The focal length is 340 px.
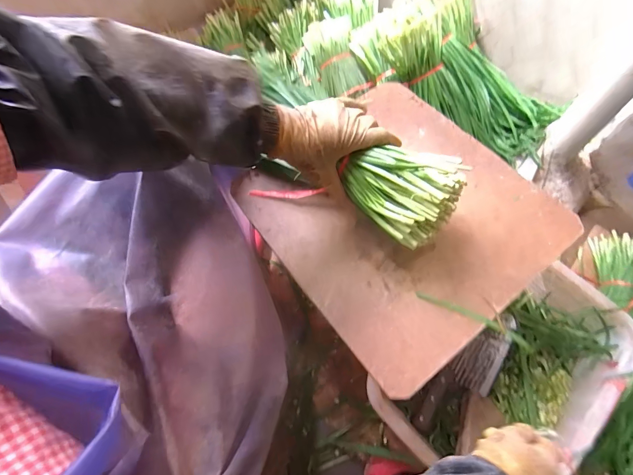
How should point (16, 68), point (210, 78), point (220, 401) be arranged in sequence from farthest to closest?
point (220, 401), point (210, 78), point (16, 68)

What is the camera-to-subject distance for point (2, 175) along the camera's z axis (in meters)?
0.23

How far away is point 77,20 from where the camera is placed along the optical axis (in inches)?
10.53

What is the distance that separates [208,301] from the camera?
0.41 m

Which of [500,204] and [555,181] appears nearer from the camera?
[500,204]

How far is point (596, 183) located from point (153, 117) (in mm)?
1012

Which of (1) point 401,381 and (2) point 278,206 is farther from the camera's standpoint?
(2) point 278,206

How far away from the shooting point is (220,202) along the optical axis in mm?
457

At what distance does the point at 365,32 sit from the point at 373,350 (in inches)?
31.33

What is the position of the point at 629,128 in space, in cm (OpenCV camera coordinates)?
(68.1, -23.6, 74.0)

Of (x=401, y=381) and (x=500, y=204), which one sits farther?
(x=500, y=204)

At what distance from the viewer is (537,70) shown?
83.9cm

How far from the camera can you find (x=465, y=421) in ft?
1.93

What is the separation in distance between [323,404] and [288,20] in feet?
3.41

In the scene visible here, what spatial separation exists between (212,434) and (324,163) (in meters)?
0.31

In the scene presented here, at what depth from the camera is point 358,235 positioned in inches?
19.68

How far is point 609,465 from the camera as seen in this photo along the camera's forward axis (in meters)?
0.62

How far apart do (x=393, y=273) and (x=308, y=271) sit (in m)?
0.12

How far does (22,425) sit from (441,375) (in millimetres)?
635

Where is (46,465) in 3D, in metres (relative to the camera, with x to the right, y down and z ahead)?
(-0.140, 0.119, 0.177)

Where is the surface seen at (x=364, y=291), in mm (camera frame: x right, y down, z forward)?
(65, 73, 458)

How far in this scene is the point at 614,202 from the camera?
864mm

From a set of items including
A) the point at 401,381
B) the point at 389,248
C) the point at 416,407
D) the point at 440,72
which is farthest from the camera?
the point at 440,72
